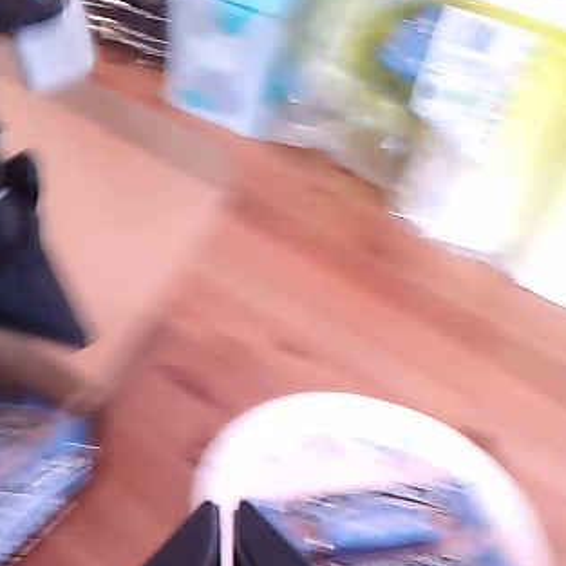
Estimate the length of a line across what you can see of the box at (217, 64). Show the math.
Physical size ~ 11.8 cm
Edges: (200, 116), (237, 6)
Size in the image = sqrt((237 - 200)**2 + (116 - 6)**2) = 116 px
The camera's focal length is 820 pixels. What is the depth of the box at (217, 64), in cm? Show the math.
Depth = focal length * physical size / size in the image = 820 * 11.8 / 116 = 83.4 cm
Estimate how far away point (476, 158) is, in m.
0.645
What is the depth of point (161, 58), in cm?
89.5
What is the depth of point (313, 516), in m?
0.487
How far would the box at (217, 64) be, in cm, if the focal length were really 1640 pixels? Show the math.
Depth = focal length * physical size / size in the image = 1640 * 11.8 / 116 = 166.8 cm
